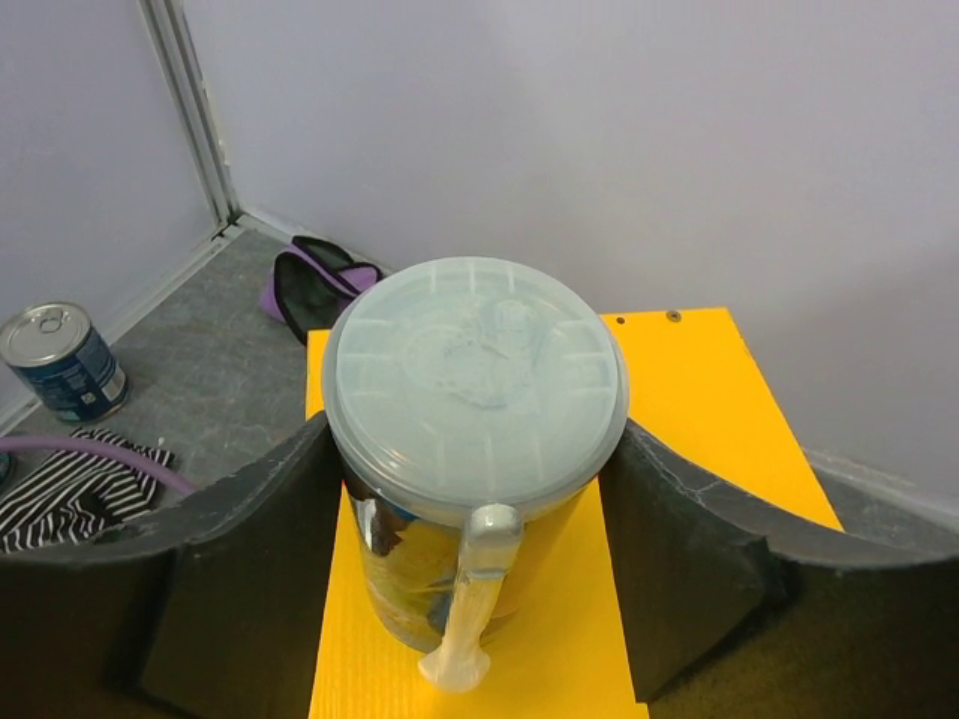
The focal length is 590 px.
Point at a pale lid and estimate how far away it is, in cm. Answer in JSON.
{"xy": [474, 381], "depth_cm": 11.9}
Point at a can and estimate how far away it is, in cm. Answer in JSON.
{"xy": [51, 345], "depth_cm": 57.3}
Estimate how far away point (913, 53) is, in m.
0.385
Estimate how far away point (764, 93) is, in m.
0.441
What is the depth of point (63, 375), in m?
0.579
